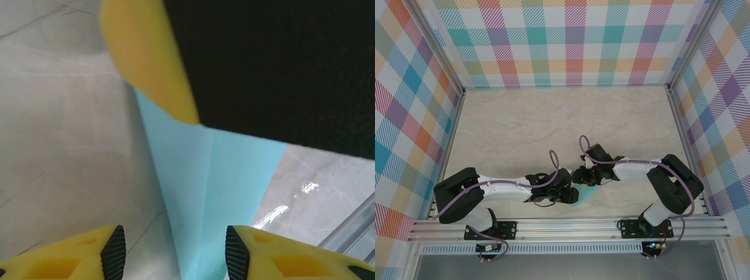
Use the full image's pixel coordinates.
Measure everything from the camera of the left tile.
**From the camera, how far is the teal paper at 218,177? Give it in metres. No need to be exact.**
Roughly 0.12 m from the viewpoint.

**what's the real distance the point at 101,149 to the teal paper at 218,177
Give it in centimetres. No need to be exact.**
Around 5 cm.

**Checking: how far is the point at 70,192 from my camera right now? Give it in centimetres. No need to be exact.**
Maybe 9 cm.

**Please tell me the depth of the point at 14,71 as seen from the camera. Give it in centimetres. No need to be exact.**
8 cm or so.

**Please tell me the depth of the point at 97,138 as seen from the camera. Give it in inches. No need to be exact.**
Around 4 in.

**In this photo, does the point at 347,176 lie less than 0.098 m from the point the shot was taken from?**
no

